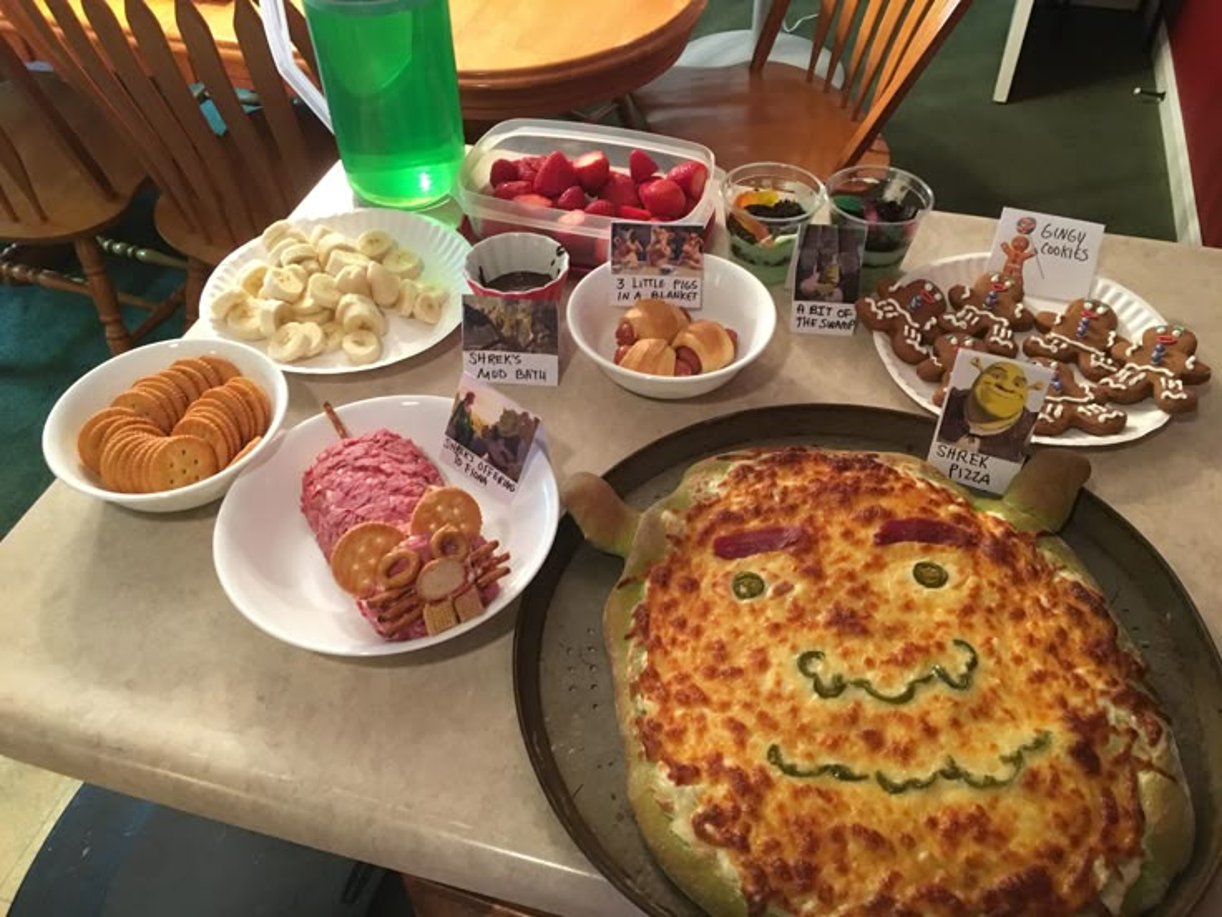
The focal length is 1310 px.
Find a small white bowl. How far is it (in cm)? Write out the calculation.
Position in the image: (118, 382)
Edge pixels: (43, 451), (284, 381)
Apparent span = sqrt((284 - 43)^2 + (451 - 381)^2) = 251 px
Physical span: about 17.2 cm
Distance from the camera = focal length * physical span / apparent span = 1310 * 17.2 / 251 = 89.8 cm
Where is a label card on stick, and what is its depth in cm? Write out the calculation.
Position in the image: (988, 419)
Edge pixels: (963, 484), (1008, 357)
Apparent span = sqrt((1008 - 963)^2 + (484 - 357)^2) = 135 px
Physical span: about 8.8 cm
Distance from the camera = focal length * physical span / apparent span = 1310 * 8.8 / 135 = 85.4 cm
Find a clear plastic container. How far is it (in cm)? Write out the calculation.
Position in the image: (571, 145)
Edge pixels: (455, 191), (711, 171)
Apparent span = sqrt((711 - 455)^2 + (191 - 171)^2) = 257 px
Physical span: about 22.2 cm
Distance from the camera = focal length * physical span / apparent span = 1310 * 22.2 / 257 = 113.2 cm
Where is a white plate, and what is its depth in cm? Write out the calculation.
Position in the image: (296, 559)
Edge pixels: (216, 565), (555, 489)
Apparent span = sqrt((555 - 216)^2 + (565 - 489)^2) = 347 px
Physical span: about 22.6 cm
Distance from the camera = focal length * physical span / apparent span = 1310 * 22.6 / 347 = 85.3 cm
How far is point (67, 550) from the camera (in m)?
0.882
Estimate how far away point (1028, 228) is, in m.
1.040
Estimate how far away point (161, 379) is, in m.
0.906
